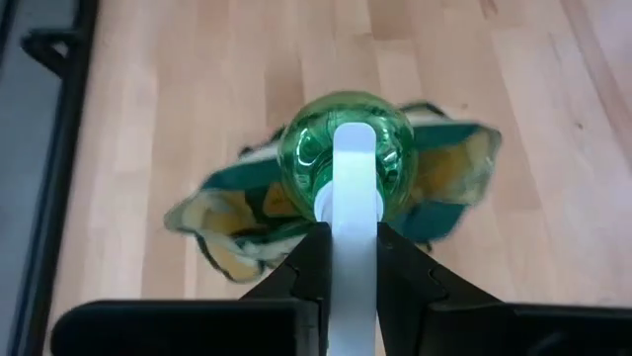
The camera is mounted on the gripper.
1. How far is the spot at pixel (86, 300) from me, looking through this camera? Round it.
Approximately 33 centimetres.
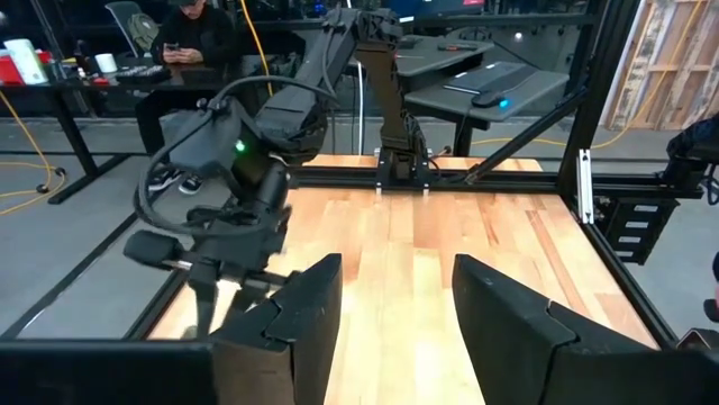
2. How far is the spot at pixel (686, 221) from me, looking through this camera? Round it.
Approximately 209 centimetres.
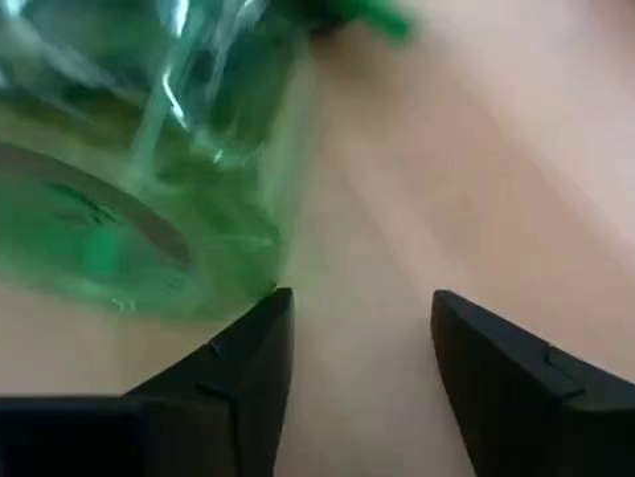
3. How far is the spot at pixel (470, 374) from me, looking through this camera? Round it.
Approximately 8 centimetres.
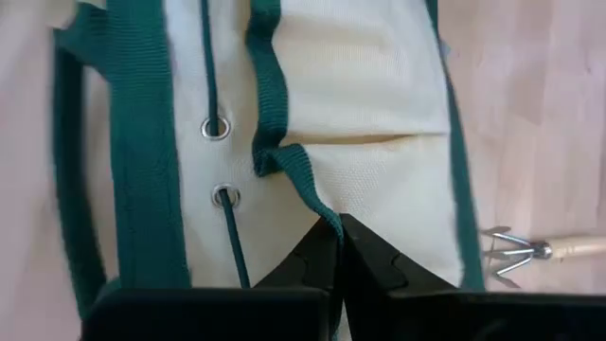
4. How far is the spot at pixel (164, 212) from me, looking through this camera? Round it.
Approximately 16 centimetres.
